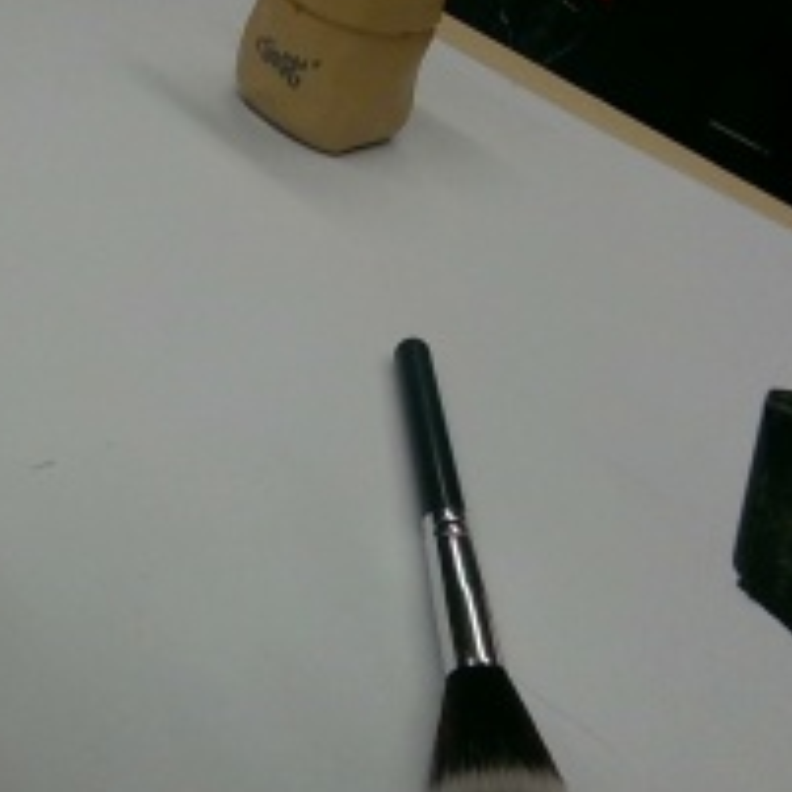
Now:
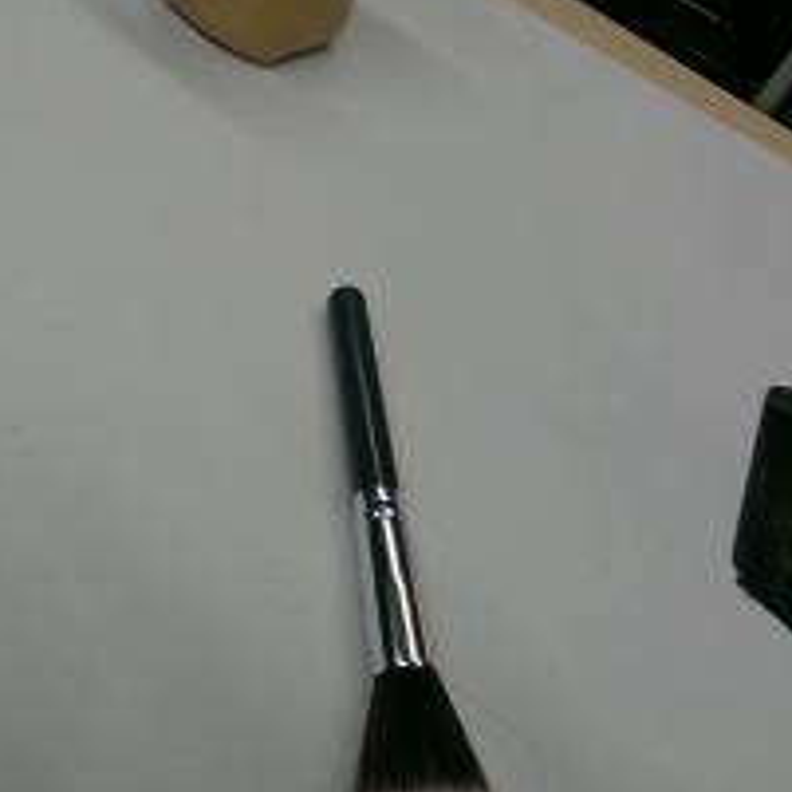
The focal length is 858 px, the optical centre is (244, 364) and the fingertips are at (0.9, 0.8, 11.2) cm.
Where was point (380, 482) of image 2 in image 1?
[447, 505]
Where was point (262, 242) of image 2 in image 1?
[332, 300]
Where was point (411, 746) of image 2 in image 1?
[483, 732]
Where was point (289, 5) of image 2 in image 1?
[356, 102]
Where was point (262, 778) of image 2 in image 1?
[341, 760]
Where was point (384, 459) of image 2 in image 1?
[450, 485]
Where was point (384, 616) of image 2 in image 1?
[454, 622]
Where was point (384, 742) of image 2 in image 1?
[457, 730]
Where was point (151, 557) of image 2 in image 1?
[236, 562]
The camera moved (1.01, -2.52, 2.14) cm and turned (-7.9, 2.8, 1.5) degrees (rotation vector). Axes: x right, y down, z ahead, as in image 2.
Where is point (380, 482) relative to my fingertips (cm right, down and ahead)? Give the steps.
Same point in image 1: (447, 505)
Lens distortion: small
Without the rotation = (447, 505) rotated by (7.9, -2.8, -1.5) degrees = (403, 380)
Shift in y = 380 - 482 = -102 px
Pixels from centre = 380 - 364 = 16 px
Depth = (focal length × move down - pixels from centre × move ahead) / shift = (858 × (-2.52) - 16 × 2.14) / (-102) = (-2162.16 - 34.24) / (-102) = -2196.4 / (-102) = 21.5 cm
Right of the camera = (x - centre x) × depth / focal length = (380 - 244) × 21.5 / 858 = 3.4 cm
Down from the camera = (y - centre y) × depth / focal length = (482 - 364) × 21.5 / 858 = 3.0 cm
From the fingertips = (right, down, depth) - fingertips = (3.4, 3.0, 21.5) - (0.9, 0.8, 11.2) = (2.5, 2.2, 10.3) cm
Between the fingers? no
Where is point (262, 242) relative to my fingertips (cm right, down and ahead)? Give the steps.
Same point in image 1: (332, 300)
Lens distortion: small
Without the rotation = (332, 300) rotated by (7.9, -2.8, -1.5) degrees = (288, 178)
Shift in y = 178 - 242 = -64 px
Pixels from centre = 178 - 364 = -186 px
Depth = (focal length × move down - pixels from centre × move ahead) / shift = (858 × (-2.52) - (-186) × 2.14) / (-64) = (-2162.16 - (-398.04)) / (-64) = -1764.12 / (-64) = 27.6 cm
Right of the camera = (x - centre x) × depth / focal length = (262 - 244) × 27.6 / 858 = 0.6 cm
Down from the camera = (y - centre y) × depth / focal length = (242 - 364) × 27.6 / 858 = -3.9 cm
From the fingertips = (right, down, depth) - fingertips = (0.6, -3.9, 27.6) - (0.9, 0.8, 11.2) = (-0.3, -4.7, 16.4) cm
Between the fingers? no
